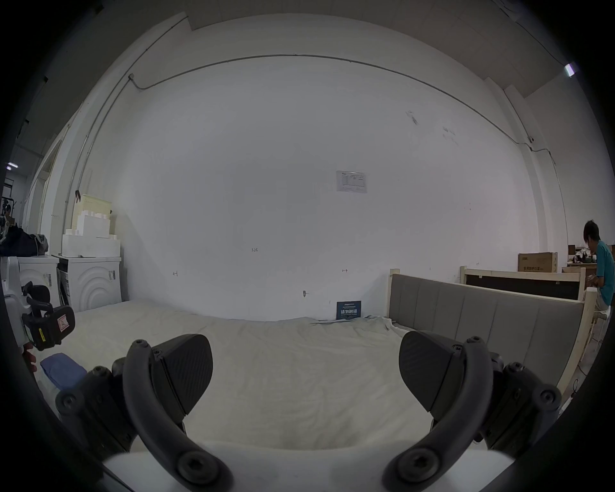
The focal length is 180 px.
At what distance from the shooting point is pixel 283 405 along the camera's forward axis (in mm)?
381

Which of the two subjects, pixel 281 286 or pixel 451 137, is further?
pixel 451 137

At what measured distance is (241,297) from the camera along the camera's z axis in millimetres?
1162

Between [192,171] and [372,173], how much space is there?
1.40 metres

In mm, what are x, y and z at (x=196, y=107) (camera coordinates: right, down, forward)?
(-1072, -1335, 1192)

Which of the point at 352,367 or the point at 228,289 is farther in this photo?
the point at 228,289

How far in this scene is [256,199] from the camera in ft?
3.94

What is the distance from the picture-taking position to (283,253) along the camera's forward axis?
3.936 ft

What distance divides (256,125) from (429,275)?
185.5 cm

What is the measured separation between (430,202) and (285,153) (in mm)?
1257

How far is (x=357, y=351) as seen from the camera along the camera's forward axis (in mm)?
681

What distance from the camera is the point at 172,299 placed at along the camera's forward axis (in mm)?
1119

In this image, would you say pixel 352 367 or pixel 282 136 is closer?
pixel 352 367

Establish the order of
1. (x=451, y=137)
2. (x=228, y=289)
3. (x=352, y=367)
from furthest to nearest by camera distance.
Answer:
(x=451, y=137), (x=228, y=289), (x=352, y=367)

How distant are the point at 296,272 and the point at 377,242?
613mm

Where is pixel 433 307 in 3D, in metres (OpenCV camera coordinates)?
(0.569, 0.277, 0.667)

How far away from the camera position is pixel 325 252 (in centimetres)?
121.9

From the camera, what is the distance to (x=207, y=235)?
116.8 centimetres

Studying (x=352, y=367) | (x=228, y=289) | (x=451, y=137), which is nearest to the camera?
(x=352, y=367)

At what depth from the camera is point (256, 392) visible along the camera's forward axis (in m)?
0.42

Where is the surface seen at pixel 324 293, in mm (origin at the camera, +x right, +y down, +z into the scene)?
(112, 320, 1203)

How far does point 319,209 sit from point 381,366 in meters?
0.99

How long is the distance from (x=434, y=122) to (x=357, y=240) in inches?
66.60
